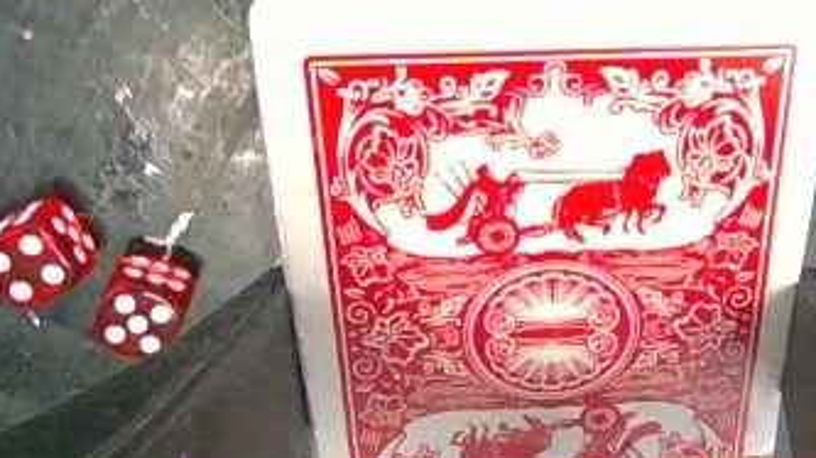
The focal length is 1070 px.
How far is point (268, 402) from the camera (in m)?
0.119
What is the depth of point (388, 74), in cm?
11.3
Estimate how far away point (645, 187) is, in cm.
12.3
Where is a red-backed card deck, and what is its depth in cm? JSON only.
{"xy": [545, 106], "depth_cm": 11.6}
